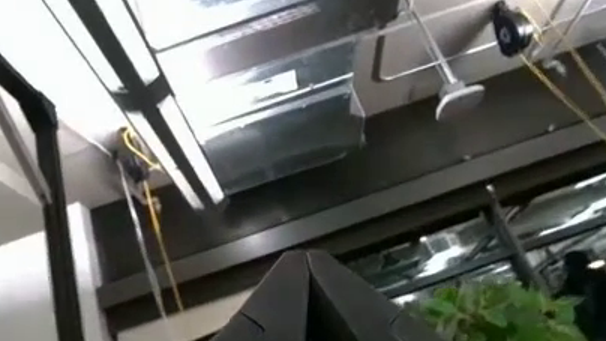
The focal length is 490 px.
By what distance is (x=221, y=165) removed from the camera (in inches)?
136.69

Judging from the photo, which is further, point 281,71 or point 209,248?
point 209,248

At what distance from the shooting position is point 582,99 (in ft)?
14.127

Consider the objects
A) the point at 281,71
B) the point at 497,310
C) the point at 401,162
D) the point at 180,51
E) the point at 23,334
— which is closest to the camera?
the point at 497,310

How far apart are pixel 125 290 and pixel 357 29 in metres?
2.676

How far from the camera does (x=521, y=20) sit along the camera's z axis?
3681mm

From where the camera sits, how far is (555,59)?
4.426 m

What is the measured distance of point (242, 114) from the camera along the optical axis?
2.913m

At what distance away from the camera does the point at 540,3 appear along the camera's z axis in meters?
3.740

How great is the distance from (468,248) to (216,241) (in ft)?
6.742

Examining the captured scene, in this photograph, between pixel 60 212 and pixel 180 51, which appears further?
pixel 180 51

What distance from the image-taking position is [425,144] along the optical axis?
4182 millimetres

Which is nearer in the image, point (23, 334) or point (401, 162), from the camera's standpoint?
point (23, 334)

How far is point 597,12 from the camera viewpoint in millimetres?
3980

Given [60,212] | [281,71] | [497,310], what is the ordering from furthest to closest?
[281,71], [60,212], [497,310]

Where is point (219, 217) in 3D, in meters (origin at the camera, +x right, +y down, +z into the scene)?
(-0.694, 0.385, 3.976)

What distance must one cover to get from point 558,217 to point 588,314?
30.45 inches

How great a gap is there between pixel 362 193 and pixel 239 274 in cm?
119.9

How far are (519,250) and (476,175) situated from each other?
2.227 feet

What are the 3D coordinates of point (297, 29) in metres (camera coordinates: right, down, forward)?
(-0.034, -0.729, 2.551)

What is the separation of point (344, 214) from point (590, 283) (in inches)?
76.74

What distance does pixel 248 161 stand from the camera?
354.5cm

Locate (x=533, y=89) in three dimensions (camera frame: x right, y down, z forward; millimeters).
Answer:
(1951, -688, 4335)
